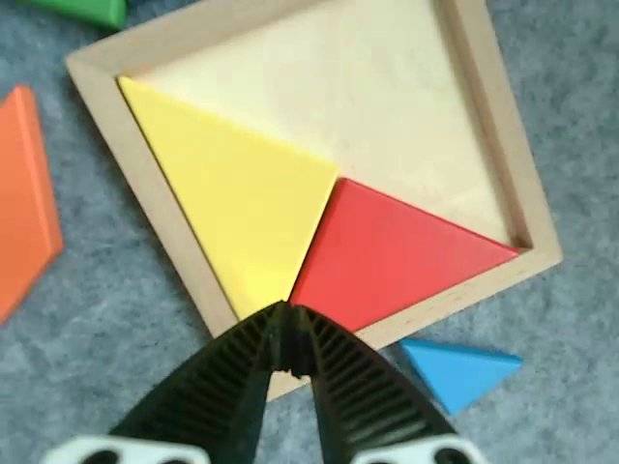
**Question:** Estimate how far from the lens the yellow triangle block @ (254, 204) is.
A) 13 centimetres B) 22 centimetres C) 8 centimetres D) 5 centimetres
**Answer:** A

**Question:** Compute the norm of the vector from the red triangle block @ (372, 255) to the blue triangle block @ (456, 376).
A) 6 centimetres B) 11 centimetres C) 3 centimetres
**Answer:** A

